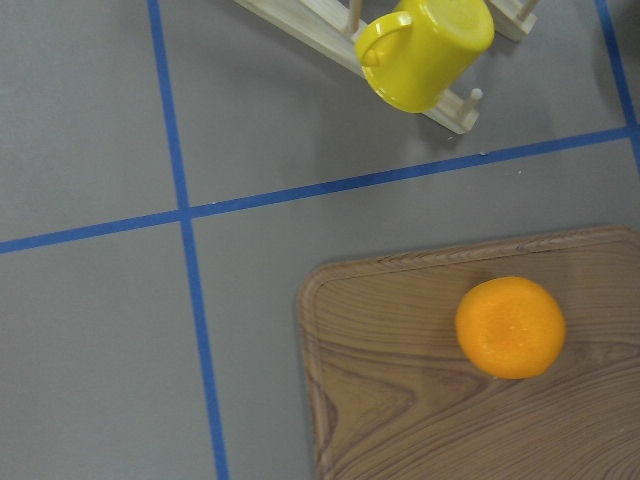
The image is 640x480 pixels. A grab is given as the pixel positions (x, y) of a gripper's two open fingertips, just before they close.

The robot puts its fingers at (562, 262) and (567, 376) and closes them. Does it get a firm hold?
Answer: No

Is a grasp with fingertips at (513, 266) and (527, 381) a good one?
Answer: Yes

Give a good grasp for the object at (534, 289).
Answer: [[490, 382], [513, 268]]

